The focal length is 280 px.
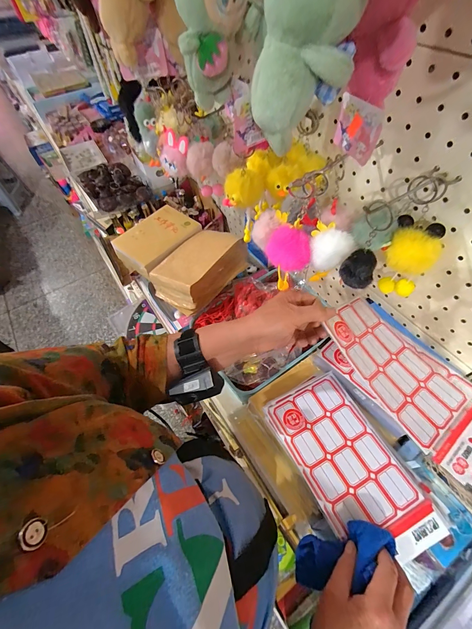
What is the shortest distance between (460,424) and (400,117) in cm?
37.0

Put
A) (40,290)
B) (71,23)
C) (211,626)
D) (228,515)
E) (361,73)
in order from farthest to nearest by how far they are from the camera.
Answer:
(40,290), (71,23), (228,515), (361,73), (211,626)

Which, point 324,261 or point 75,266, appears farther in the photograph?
point 75,266

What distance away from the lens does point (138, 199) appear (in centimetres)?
82.8

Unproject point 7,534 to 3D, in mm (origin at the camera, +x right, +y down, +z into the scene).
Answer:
(-126, 121, 157)

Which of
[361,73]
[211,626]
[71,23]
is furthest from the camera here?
[71,23]

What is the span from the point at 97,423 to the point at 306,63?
32.6 cm

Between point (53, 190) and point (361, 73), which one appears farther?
point (53, 190)

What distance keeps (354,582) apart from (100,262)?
6.248 ft

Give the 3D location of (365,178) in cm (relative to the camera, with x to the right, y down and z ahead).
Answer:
(17.6, -18.5, 38.7)

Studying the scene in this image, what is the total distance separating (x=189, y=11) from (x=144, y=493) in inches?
17.09

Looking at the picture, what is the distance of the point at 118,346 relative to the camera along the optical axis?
390 millimetres

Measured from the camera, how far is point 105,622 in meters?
0.17

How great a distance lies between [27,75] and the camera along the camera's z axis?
1.20m

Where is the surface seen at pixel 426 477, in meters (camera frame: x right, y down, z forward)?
(0.283, 0.242, 0.423)

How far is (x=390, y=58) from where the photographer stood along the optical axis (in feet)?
0.76

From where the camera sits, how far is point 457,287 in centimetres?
35.3

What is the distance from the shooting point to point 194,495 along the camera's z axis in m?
0.27

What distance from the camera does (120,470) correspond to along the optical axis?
22.3 cm

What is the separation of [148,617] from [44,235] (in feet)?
7.26

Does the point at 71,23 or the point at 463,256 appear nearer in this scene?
the point at 463,256

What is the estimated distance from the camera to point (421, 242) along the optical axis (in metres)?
0.32

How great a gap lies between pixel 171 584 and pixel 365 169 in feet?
1.57
